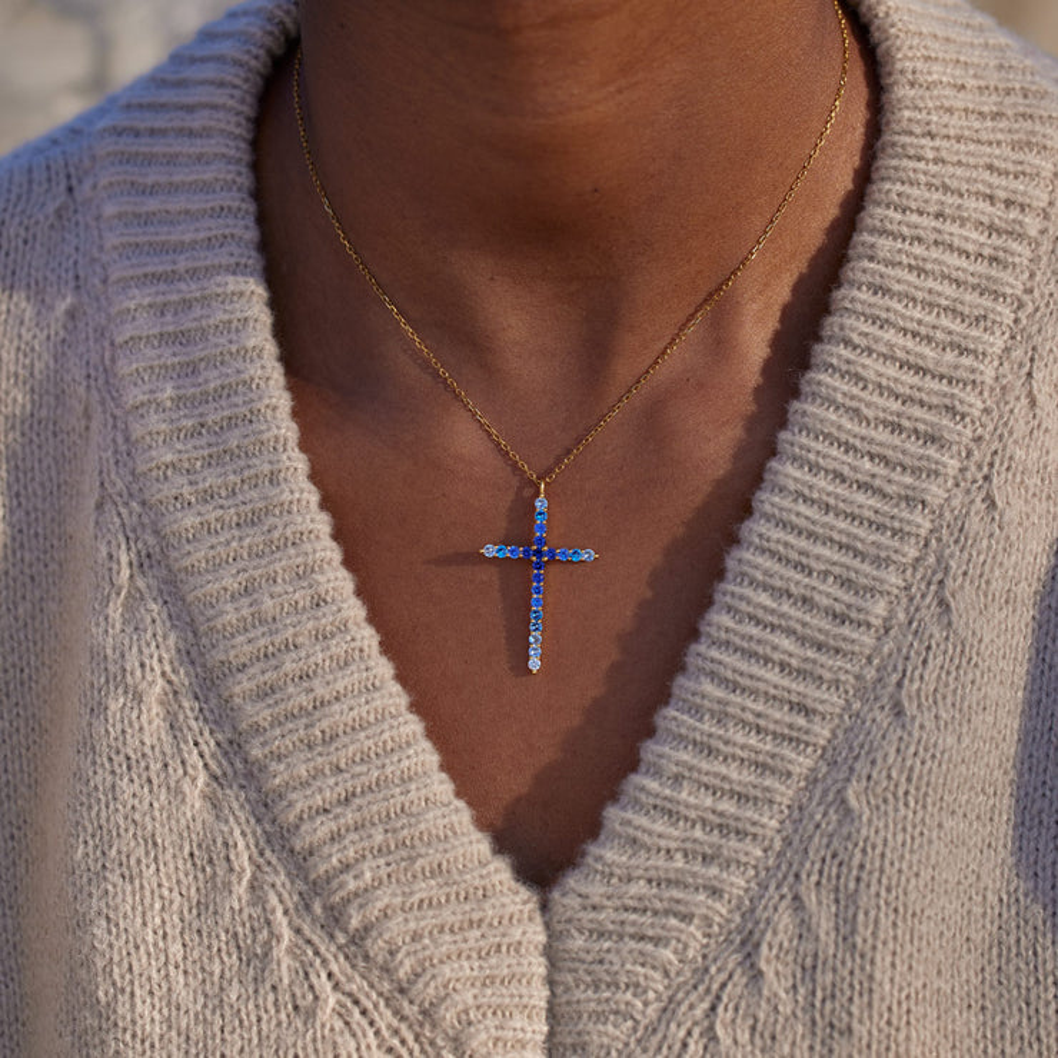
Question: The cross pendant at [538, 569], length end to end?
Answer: Approximately 3.9 centimeters.

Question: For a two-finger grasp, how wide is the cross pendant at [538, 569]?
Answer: Approximately 2.4 centimeters.

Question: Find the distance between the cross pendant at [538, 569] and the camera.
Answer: Approximately 42.2 centimeters.

